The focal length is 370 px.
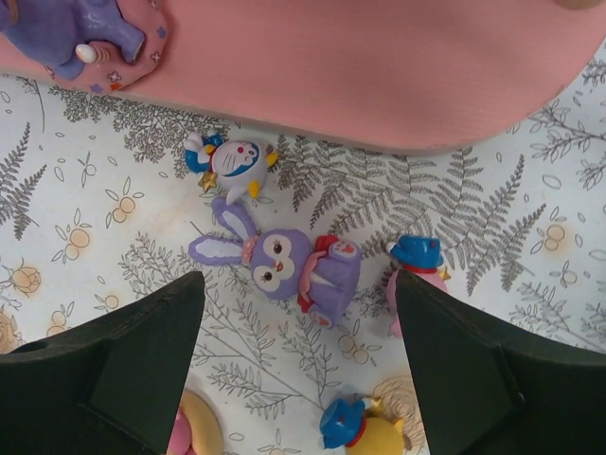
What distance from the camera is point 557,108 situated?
0.192m

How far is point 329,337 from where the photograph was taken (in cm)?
20.6

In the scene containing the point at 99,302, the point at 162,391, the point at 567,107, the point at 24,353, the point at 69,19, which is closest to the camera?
the point at 24,353

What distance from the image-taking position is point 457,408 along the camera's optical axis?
0.089m

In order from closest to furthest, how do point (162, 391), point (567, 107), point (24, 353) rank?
point (24, 353), point (162, 391), point (567, 107)

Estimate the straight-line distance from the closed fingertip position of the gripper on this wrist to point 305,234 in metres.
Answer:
0.044

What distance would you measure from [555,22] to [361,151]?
0.335 ft

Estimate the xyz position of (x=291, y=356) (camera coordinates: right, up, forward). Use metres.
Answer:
(-0.007, -0.070, 0.209)

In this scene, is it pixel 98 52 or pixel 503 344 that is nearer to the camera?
pixel 503 344

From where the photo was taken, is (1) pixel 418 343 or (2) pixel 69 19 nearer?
(1) pixel 418 343

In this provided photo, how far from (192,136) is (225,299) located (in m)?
0.091

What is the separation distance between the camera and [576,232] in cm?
19.2

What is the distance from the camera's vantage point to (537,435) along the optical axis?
0.062 m

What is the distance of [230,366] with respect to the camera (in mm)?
213

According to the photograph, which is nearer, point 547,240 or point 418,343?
point 418,343

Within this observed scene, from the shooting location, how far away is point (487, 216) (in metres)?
0.196

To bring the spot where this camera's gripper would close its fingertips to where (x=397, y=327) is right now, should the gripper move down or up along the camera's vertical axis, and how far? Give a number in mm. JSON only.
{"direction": "down", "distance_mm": 27}

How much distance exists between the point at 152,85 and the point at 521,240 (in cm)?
20.6

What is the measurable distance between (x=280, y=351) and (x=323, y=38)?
0.164 meters

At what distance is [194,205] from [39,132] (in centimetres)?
10.9

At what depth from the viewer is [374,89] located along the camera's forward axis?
0.569ft

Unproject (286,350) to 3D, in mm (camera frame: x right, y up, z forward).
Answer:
(-10, -67, 209)

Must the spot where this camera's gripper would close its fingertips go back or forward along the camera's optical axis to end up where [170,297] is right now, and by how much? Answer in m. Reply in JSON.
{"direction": "back", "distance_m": 0.038}

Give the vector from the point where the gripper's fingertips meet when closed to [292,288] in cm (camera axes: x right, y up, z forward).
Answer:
(-0.4, -0.9, 3.2)

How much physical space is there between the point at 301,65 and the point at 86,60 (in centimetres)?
9.1

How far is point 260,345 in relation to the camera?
0.692ft

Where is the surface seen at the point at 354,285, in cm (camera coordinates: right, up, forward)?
(2.6, -2.7, 18.7)
